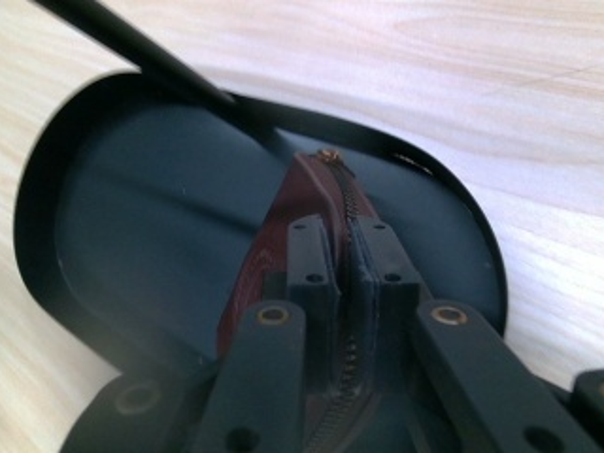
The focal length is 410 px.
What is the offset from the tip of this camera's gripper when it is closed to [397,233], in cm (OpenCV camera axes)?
(3.5, -0.3, 7.5)

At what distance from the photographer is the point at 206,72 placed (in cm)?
25.6

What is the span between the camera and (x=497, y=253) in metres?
0.17

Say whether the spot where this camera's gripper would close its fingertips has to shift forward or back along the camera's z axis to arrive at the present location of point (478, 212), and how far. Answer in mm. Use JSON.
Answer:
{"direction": "forward", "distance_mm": 58}

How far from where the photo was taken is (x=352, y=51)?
0.22 metres

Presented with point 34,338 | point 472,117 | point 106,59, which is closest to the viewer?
point 472,117

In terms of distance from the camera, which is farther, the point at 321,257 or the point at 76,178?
the point at 76,178

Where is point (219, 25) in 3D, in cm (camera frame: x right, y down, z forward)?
(-5.2, -12.8, 25.9)

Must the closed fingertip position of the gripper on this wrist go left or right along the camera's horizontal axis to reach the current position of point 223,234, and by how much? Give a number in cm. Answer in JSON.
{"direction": "left", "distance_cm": 5.1}

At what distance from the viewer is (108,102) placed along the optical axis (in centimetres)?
27.2

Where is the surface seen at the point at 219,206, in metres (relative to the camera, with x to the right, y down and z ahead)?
(-0.046, -0.011, 0.231)

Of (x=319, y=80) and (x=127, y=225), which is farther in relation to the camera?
(x=127, y=225)

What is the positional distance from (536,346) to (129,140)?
0.26 m

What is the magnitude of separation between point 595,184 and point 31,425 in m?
0.34

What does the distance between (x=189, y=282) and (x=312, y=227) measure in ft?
0.45

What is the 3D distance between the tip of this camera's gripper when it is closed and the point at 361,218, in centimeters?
1.5

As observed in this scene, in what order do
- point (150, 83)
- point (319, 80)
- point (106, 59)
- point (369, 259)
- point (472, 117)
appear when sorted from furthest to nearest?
point (106, 59)
point (150, 83)
point (319, 80)
point (472, 117)
point (369, 259)

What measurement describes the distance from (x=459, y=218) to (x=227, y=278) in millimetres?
121

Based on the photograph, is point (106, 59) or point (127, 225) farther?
point (106, 59)

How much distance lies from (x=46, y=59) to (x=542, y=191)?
367 millimetres

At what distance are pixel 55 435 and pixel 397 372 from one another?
0.26 metres

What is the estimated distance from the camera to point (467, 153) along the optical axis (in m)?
0.18

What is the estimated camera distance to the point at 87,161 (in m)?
0.28

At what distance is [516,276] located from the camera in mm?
169

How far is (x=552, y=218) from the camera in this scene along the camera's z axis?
0.17 m

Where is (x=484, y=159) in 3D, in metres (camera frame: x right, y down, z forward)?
(0.081, -0.030, 0.182)

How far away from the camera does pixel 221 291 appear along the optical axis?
0.725 feet
